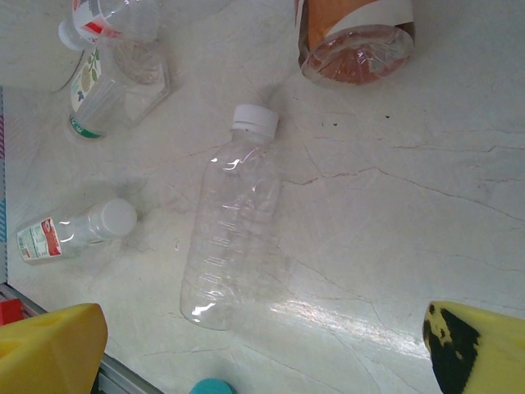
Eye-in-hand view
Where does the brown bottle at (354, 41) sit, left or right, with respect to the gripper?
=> right
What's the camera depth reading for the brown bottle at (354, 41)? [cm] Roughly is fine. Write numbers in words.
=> fifteen centimetres
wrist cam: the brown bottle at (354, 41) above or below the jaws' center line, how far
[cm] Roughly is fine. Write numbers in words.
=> up by seven centimetres
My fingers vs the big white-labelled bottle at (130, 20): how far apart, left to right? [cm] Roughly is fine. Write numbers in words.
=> left by eleven centimetres
